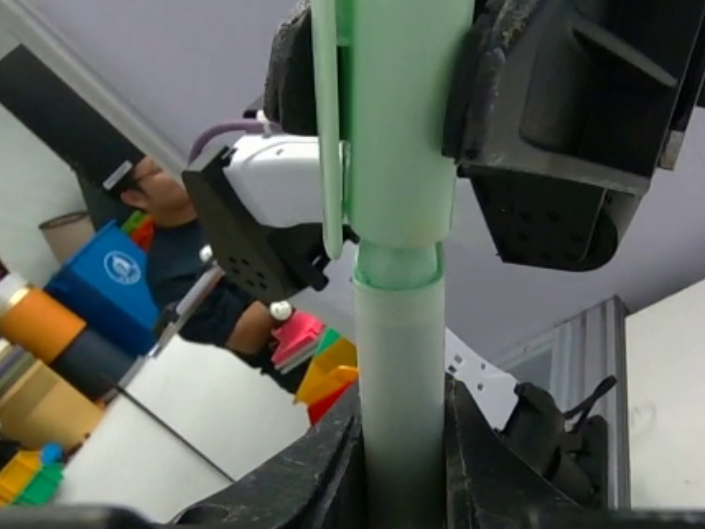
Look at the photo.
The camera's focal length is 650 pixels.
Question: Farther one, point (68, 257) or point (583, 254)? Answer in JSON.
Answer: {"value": "point (68, 257)"}

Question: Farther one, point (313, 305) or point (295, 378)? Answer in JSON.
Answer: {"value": "point (295, 378)"}

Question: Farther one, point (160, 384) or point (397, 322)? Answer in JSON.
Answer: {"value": "point (160, 384)"}

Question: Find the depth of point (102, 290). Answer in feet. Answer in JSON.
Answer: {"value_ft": 8.7}

